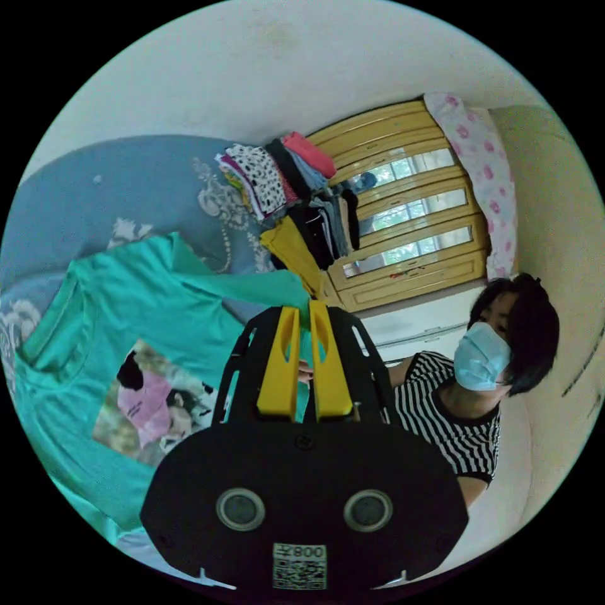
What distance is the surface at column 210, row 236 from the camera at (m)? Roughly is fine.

0.6 metres

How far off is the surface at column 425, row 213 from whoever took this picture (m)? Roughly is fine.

1.6 metres

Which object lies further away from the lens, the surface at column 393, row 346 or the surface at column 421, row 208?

The surface at column 393, row 346

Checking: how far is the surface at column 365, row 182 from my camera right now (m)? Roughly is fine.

1.6 metres

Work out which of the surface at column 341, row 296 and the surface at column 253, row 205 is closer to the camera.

The surface at column 253, row 205

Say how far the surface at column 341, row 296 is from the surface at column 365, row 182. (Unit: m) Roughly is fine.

1.6 metres

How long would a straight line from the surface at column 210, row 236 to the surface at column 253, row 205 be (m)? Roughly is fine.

0.4 metres

